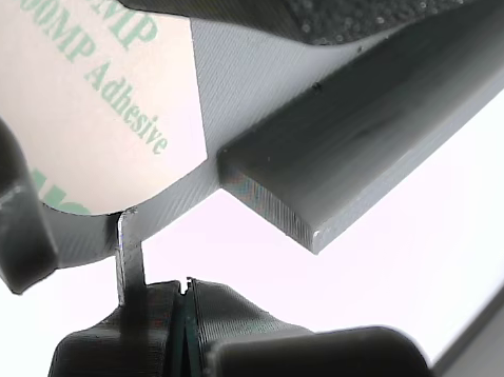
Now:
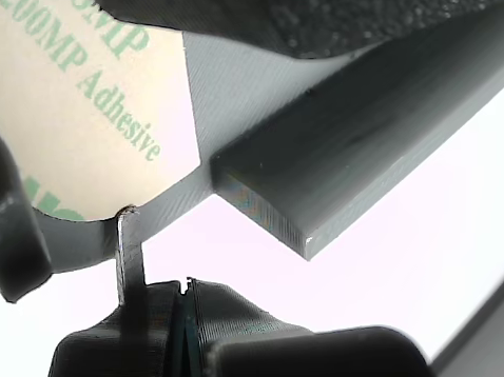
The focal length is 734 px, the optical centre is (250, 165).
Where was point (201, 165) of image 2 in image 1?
[208, 159]
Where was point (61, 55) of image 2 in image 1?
[69, 45]
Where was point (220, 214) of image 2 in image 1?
[226, 209]
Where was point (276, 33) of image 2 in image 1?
[290, 17]
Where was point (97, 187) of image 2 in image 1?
[104, 181]
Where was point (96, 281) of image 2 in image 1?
[97, 278]
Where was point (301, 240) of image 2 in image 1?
[308, 234]
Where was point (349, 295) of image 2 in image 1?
[352, 294]
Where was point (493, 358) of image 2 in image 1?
[495, 358]
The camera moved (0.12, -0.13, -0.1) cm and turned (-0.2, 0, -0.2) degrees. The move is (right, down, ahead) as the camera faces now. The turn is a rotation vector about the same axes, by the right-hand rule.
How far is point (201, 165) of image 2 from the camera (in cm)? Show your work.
Same point in image 1: (208, 159)
Lens distortion: small
With the camera's turn undone = (208, 159) rotated by (0.2, 0, 0.2) degrees = (208, 156)
Parallax in y = 156 - 165 = -9 px, too small to triangulate
Depth by eye ≈ 11.6 cm
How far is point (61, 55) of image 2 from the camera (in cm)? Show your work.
Same point in image 1: (69, 45)
Lens distortion: too large to triangulate
Depth by eye ≈ 8.4 cm
